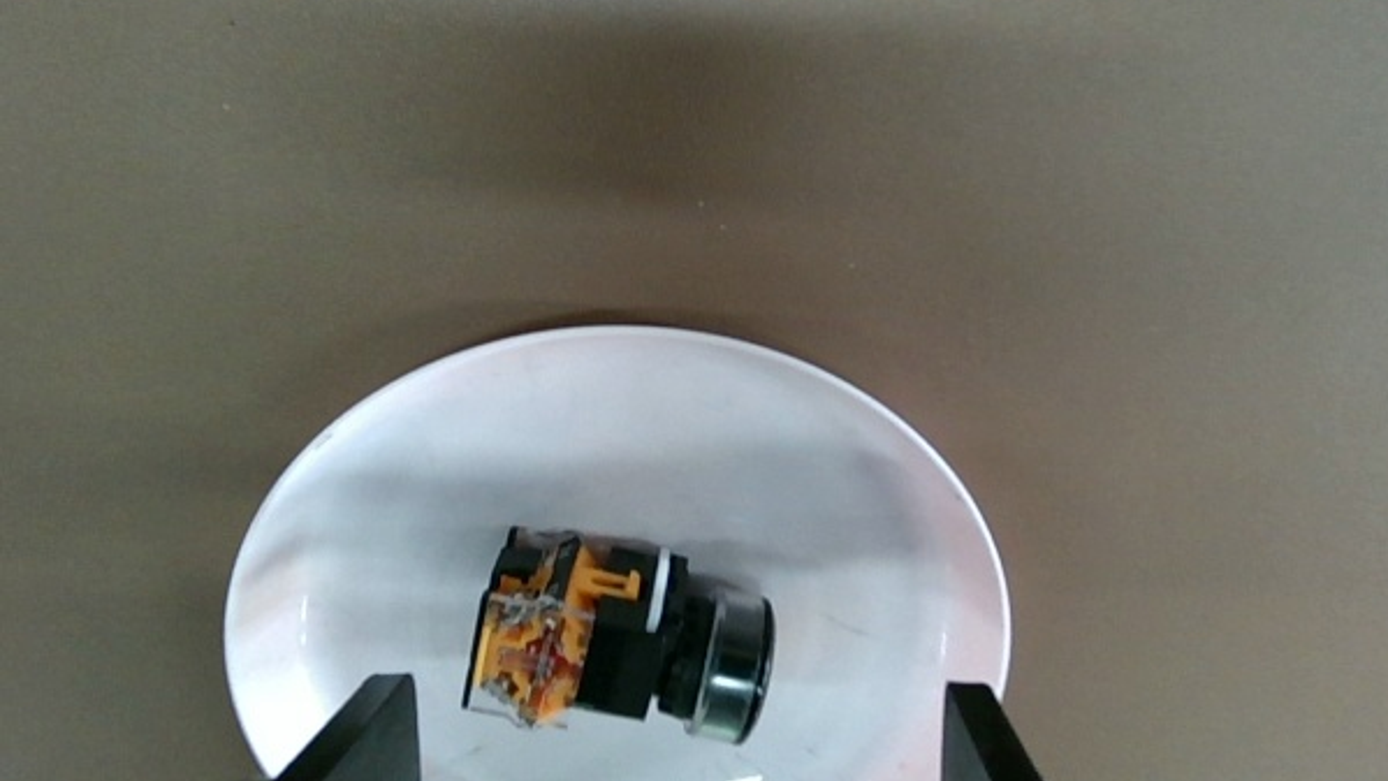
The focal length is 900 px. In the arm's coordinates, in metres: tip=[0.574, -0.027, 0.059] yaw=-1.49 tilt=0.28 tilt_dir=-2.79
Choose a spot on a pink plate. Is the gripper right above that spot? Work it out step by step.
Pink plate: at (765, 429)
Where the gripper would land: (681, 532)
Offset right in the image ≈ 0.020 m
Offset up in the image ≈ 0.028 m
Image right, in the arm's axes = (cos(yaw), sin(yaw)) = (cos(-1.49), sin(-1.49)) = (0.081, -0.997)
Image up, in the arm's axes = (-sin(yaw), cos(yaw)) = (0.997, 0.081)
Move = offset right × image right + offset up × image up = 0.020 × (0.081, -0.997) + 0.028 × (0.997, 0.081) = (0.030, -0.018) m
Goal = tip + move = (0.574, -0.027) + (0.030, -0.018) = (0.604, -0.045) m
Length of the move = √(0.030² + (-0.018)²) = 0.035 m
Lined up (within 0.02 m)? 0.035 ≥ 0.02, so no
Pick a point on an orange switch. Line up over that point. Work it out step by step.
Orange switch: at (608, 633)
Where the gripper would land: (681, 532)
Offset right in the image ≈ -0.017 m
Offset up in the image ≈ -0.010 m
Image right, in the arm's axes = (cos(yaw), sin(yaw)) = (cos(-1.49), sin(-1.49)) = (0.081, -0.997)
Image up, in the arm's axes = (-sin(yaw), cos(yaw)) = (0.997, 0.081)
Move = offset right × image right + offset up × image up = -0.017 × (0.081, -0.997) + (-0.010) × (0.997, 0.081) = (-0.011, 0.016) m
Goal = tip + move = (0.574, -0.027) + (-0.011, 0.016) = (0.563, -0.011) m
Length of the move = √((-0.011)² + 0.016²) = 0.019 m
Lined up before moving (within 0.02 m)? 0.019 < 0.02, so yes
